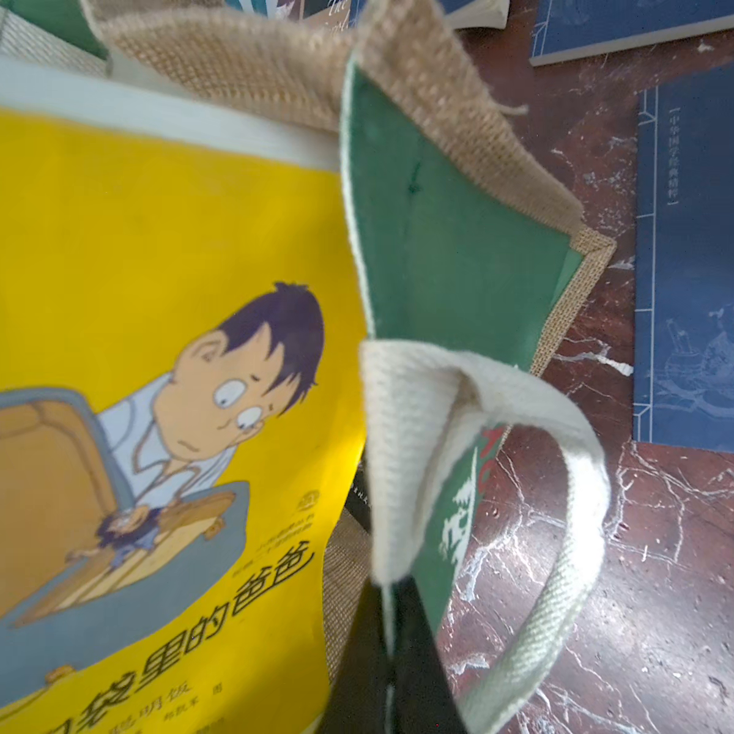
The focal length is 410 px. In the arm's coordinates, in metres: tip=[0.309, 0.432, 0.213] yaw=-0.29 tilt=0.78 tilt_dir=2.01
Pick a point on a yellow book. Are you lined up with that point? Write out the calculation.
Yellow book: pixel (65, 318)
Going straight down, the gripper lands at: (561, 474)
Error right in the picture ~ -0.024 m
Error up in the picture ~ 0.053 m
Picture right, in the arm's axes = (cos(yaw), sin(yaw)) = (cos(-0.29), sin(-0.29)) = (0.958, -0.286)
Picture up, in the arm's axes = (-sin(yaw), cos(yaw)) = (0.286, 0.958)
Move = error right * picture right + error up * picture up = -0.024 * (0.958, -0.286) + 0.053 * (0.286, 0.958) = (-0.008, 0.058) m
Target = tip + move = (0.309, 0.432) + (-0.008, 0.058) = (0.301, 0.490) m
Length of the move = sqrt((-0.008)**2 + 0.058**2) = 0.059 m
Lined up (within 0.02 m)? 0.059 >= 0.02, so no
